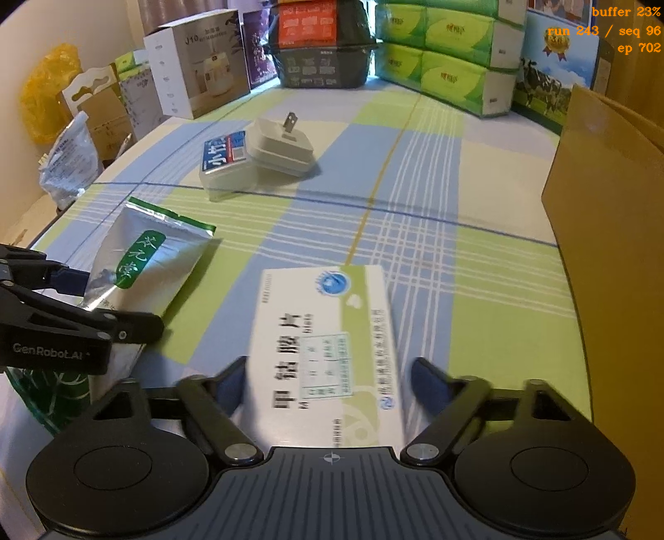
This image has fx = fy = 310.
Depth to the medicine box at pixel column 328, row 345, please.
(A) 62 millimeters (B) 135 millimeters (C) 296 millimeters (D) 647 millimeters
B

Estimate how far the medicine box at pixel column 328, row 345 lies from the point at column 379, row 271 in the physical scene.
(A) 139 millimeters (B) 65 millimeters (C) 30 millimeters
B

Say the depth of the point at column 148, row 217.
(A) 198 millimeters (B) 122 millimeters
A

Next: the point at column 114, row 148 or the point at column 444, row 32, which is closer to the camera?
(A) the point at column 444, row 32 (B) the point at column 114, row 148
A

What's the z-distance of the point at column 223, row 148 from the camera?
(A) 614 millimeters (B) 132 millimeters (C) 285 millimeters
C

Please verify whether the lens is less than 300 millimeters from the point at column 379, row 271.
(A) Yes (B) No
A

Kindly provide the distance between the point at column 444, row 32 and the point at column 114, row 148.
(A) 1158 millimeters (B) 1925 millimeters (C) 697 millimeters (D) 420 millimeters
A

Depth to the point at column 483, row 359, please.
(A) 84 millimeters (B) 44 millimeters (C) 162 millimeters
C

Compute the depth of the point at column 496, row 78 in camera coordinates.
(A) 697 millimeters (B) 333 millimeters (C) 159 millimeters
B

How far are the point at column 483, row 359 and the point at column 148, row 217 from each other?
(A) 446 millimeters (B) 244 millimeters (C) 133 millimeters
B

